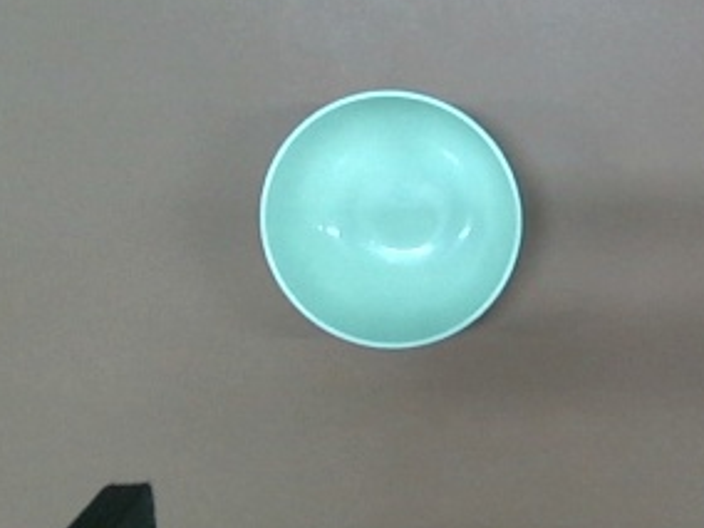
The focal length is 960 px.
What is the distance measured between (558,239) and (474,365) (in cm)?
9.0

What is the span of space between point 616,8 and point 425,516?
321 mm

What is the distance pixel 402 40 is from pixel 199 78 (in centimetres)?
11.7

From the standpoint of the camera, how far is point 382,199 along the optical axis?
546mm

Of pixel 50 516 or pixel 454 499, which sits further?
pixel 50 516

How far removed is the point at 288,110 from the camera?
553mm

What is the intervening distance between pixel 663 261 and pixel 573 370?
3.27 inches

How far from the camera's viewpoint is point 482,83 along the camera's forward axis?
53.0cm

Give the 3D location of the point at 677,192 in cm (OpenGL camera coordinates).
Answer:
(18.5, 4.0, -52.4)

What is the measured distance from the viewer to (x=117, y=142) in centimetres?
57.3

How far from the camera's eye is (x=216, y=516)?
61.7 cm

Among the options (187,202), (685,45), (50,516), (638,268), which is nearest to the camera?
(685,45)

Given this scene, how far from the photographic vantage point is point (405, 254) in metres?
0.553

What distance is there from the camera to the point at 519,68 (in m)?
0.524

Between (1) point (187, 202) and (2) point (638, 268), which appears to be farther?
(1) point (187, 202)

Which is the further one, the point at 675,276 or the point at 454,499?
the point at 454,499

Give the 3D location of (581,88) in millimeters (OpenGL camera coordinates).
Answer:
(128, 98, -521)

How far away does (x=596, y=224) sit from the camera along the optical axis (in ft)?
1.763

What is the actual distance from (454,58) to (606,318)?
174 mm

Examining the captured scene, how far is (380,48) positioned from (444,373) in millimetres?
193

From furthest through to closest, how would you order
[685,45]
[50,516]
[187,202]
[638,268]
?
1. [50,516]
2. [187,202]
3. [638,268]
4. [685,45]

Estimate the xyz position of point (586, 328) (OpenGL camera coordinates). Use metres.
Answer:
(0.137, -0.038, -0.552)

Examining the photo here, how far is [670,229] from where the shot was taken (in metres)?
0.530
